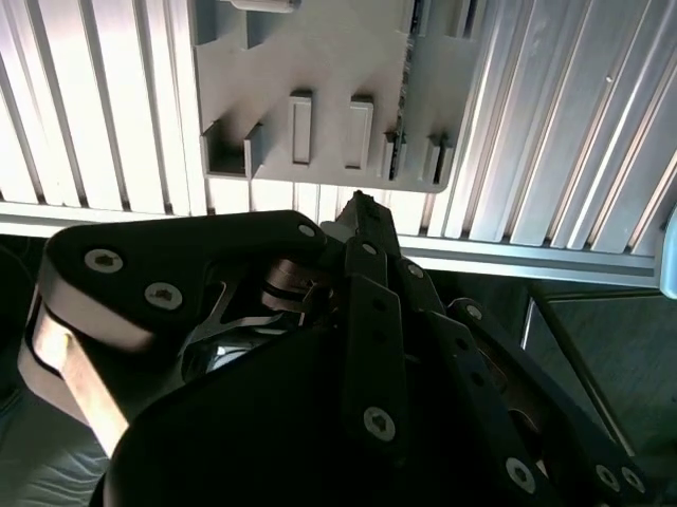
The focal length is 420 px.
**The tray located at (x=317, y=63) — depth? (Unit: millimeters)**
312 mm

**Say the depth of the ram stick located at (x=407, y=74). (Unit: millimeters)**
311 mm

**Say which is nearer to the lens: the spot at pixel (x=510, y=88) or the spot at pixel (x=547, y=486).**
The spot at pixel (x=547, y=486)

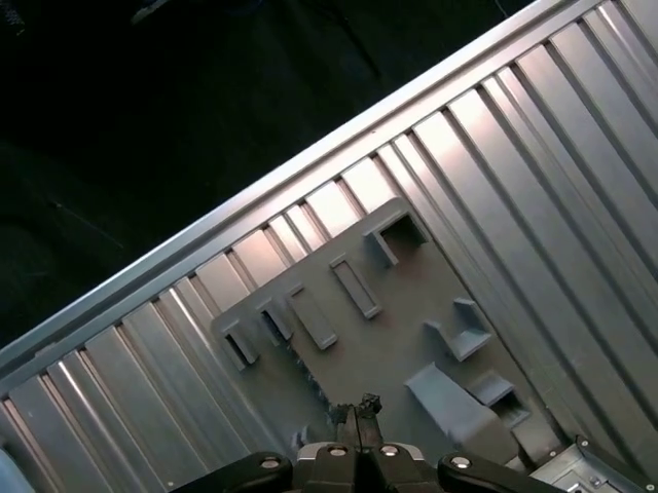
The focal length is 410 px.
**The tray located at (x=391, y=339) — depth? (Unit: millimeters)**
360 mm

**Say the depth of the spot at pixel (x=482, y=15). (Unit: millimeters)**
1193 mm

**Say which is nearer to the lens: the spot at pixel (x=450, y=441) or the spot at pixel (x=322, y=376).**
The spot at pixel (x=450, y=441)

